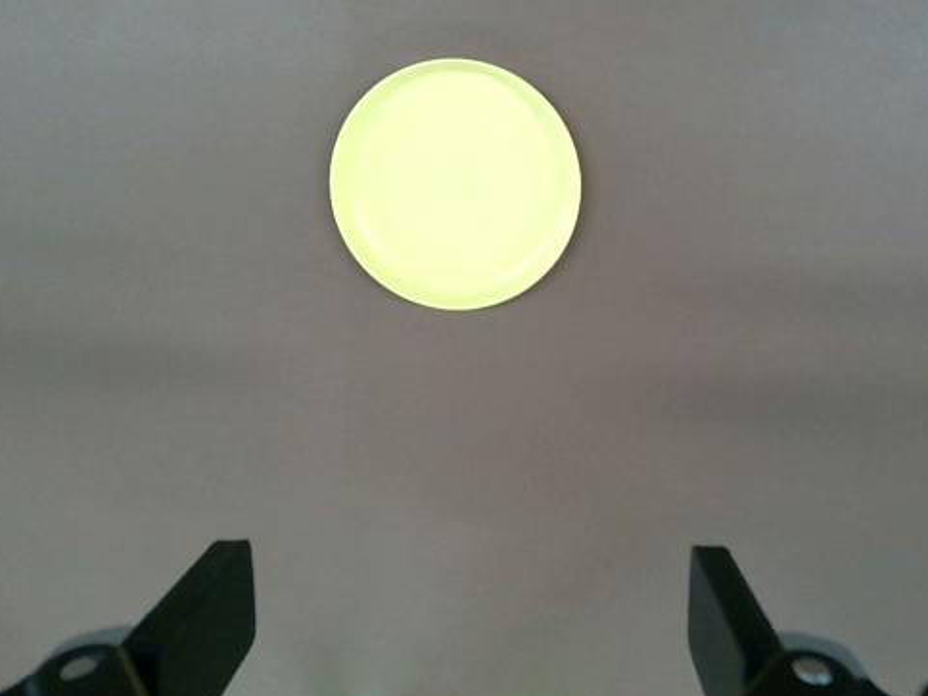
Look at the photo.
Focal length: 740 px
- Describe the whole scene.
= A pale yellow-green round object that looks like a plate sits on a plain greyish surface. Two dark gripper fingers reach in from the bottom left and bottom right corners. Nothing else is on the surface.
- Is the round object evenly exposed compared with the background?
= No, the round object looks very bright and nearly washed out, while the background is much dimmer.
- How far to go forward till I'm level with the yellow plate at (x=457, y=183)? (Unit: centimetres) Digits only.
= 41
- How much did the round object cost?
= I can't tell its price from a photo.
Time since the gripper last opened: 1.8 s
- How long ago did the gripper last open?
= 1.8 seconds ago
